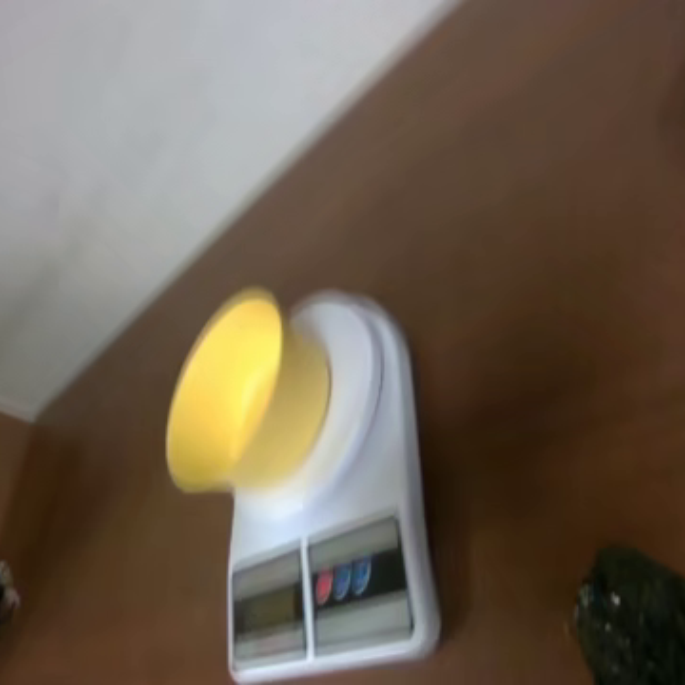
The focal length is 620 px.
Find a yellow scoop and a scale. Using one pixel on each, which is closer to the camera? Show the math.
Yellow scoop: pixel (223, 398), depth: about 41.6 cm
Scale: pixel (330, 579), depth: about 31.8 cm
Depths: 31.8 < 41.6
Answer: scale
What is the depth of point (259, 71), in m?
0.567
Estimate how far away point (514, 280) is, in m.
0.327
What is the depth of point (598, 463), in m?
0.250
